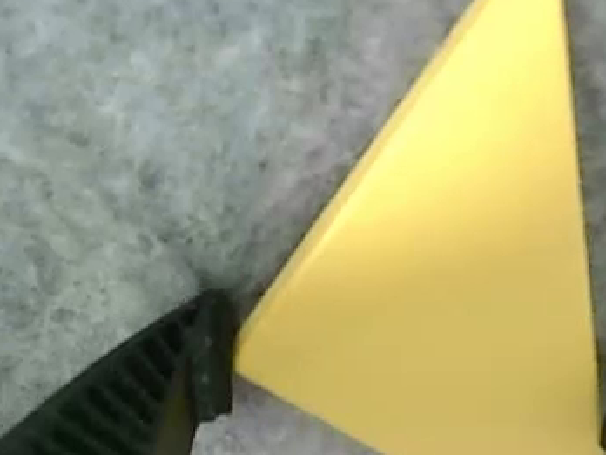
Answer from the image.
Distance of the yellow triangle at 460,258 from the lens? -> The distance between the camera and the yellow triangle at 460,258 comes out to 106 mm.
Distance, the yellow triangle at 460,258 to the surface at 105,157? -> The actual distance between the yellow triangle at 460,258 and the surface at 105,157 is close to 50 mm.
Could you estimate how far the surface at 323,325 is from the camera? -> The distance from the camera to the surface at 323,325 is 110 mm.
Tell which is farther away: the surface at 309,454 or the surface at 385,77. -> From the camera's viewpoint, the farther of the surface at 309,454 and the surface at 385,77 is the surface at 309,454.
Checking: how far is the surface at 105,157 from my camera right now? -> The distance between the camera and the surface at 105,157 comes out to 107 mm.
distance camera the surface at 535,447 -> From where the picture was taken, the surface at 535,447 is about 115 mm away.
the surface at 592,276 further than 64 mm from cam
Answer yes or no. -> Yes
